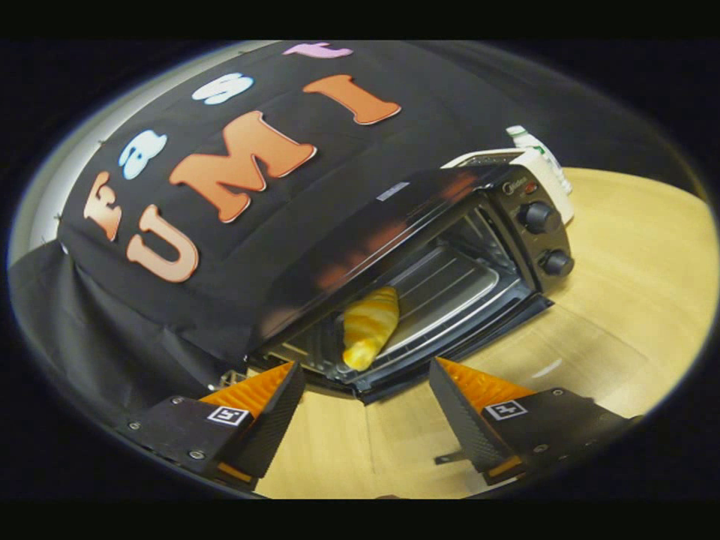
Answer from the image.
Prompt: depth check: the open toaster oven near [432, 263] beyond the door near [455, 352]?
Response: Yep

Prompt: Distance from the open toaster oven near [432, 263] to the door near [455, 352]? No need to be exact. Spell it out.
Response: Eighteen centimetres

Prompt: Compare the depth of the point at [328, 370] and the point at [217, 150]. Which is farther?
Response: The point at [217, 150]

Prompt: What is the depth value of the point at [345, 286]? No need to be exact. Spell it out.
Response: Twenty-one centimetres

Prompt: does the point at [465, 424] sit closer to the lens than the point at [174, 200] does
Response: Yep

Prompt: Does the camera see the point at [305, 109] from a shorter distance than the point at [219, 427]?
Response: Nope

